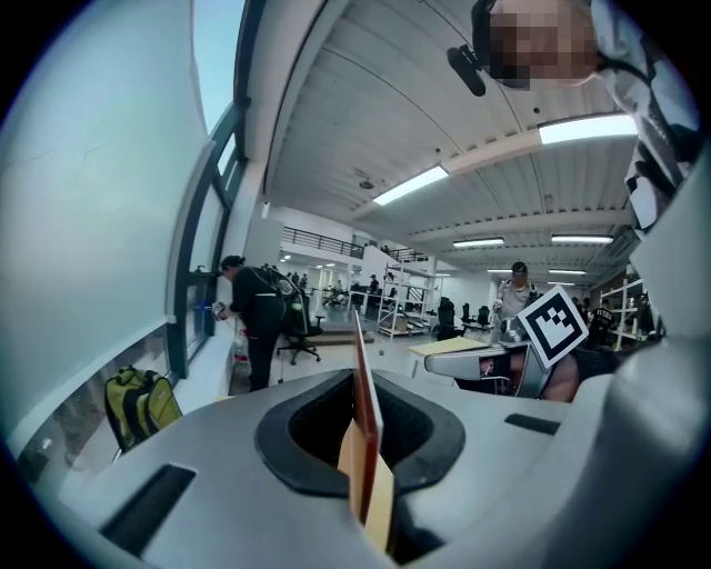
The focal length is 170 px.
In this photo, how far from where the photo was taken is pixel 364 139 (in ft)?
5.103

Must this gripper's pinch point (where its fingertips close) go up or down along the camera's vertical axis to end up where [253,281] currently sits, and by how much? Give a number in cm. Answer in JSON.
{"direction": "up", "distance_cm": 12.5}

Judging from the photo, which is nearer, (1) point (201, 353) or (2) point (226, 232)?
(1) point (201, 353)

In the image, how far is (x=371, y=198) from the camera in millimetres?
2914

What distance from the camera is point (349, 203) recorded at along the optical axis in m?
3.255

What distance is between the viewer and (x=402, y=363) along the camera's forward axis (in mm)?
2608

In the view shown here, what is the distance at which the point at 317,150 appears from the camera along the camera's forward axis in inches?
71.27

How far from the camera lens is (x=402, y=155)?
1.707 meters

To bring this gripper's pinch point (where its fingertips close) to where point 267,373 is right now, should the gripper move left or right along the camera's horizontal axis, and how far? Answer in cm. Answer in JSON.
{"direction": "left", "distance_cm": 78.9}

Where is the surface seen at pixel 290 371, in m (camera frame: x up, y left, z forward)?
(-0.999, 0.767, 1.891)

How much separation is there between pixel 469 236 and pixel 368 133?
3337 mm

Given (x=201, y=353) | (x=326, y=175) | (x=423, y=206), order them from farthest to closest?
(x=423, y=206) → (x=326, y=175) → (x=201, y=353)

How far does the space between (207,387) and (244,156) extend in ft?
7.977

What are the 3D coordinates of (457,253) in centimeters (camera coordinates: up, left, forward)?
(110.3, -312.5, 453.6)

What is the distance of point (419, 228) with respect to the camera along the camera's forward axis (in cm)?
389.1

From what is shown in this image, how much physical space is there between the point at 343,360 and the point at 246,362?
1385mm

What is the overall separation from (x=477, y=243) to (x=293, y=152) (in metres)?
3.845

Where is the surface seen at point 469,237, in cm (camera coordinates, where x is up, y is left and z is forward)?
(130.8, -284.6, 355.1)

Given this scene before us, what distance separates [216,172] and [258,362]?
1594mm

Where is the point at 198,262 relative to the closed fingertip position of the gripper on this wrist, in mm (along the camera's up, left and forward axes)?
(296, 1349, 1043)

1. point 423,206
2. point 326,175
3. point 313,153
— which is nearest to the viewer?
point 313,153

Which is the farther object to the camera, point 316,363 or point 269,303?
point 316,363

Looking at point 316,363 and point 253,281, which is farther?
point 316,363

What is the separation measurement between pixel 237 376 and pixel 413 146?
321.9cm

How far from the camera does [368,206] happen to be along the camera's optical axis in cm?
307.8

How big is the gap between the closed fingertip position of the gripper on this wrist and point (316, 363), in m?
2.382

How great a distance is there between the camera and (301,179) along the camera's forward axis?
251.3 centimetres
